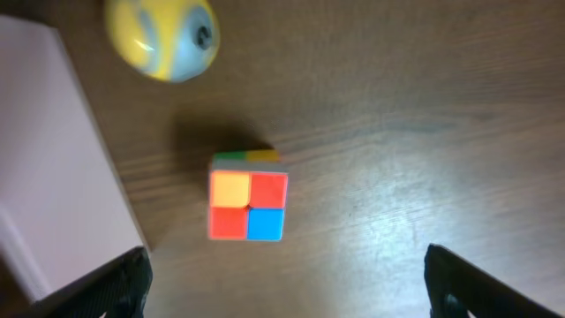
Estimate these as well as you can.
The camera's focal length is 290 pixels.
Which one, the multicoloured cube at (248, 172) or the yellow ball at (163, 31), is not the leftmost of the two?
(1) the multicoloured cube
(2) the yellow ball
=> (1) the multicoloured cube
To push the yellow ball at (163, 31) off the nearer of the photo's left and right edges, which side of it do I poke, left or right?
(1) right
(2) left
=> (1) right
